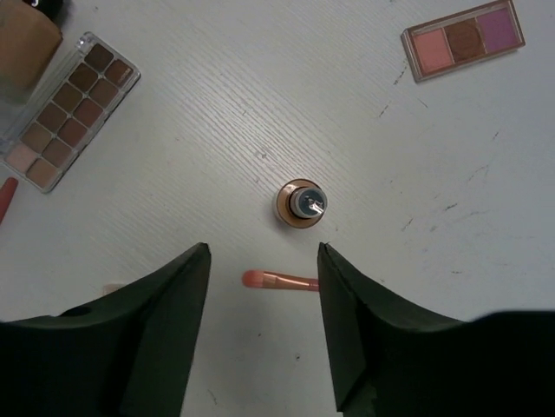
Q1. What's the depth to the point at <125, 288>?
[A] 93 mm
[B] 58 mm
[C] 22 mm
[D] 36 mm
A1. [A] 93 mm

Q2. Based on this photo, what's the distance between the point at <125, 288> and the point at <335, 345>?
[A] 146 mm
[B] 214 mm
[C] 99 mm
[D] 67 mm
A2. [D] 67 mm

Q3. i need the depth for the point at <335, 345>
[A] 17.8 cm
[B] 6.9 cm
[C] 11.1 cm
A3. [C] 11.1 cm

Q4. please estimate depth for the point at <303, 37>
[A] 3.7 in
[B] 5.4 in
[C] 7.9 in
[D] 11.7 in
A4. [D] 11.7 in

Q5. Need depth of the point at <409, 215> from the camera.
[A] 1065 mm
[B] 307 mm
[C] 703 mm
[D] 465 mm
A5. [B] 307 mm

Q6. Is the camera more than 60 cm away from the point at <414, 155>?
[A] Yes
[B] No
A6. [B] No

